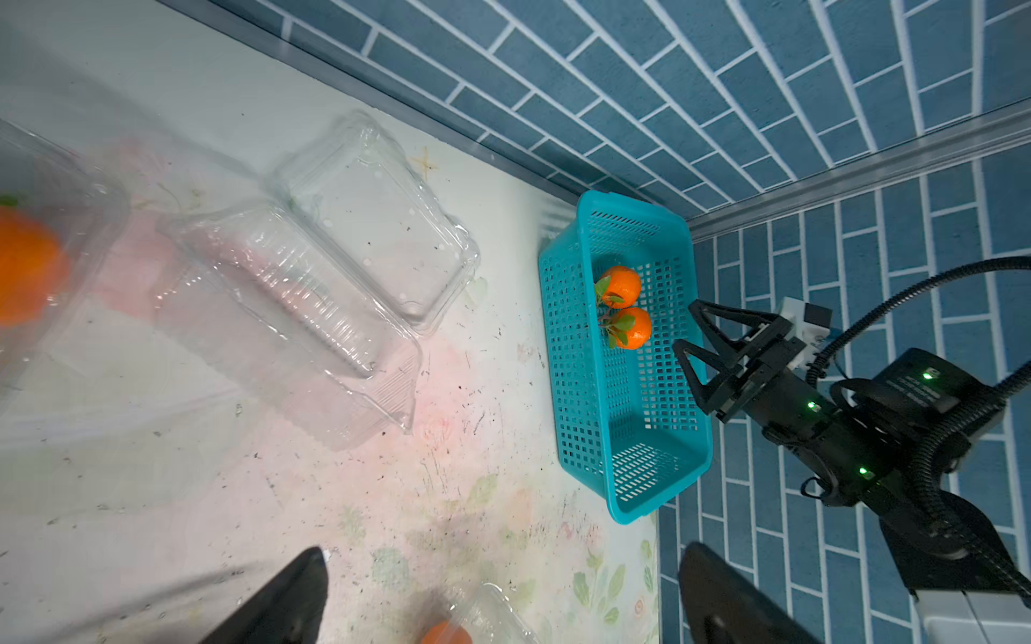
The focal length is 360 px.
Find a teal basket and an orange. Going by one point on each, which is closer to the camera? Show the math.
Teal basket: at (631, 427), depth: about 59.6 cm
Orange: at (617, 291), depth: about 50.3 cm
Compare the depths: 50.3 < 59.6
Closer: orange
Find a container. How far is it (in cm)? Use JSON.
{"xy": [349, 184], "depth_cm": 34.1}
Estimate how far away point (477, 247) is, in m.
0.43
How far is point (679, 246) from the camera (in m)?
0.55
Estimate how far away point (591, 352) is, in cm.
39.6
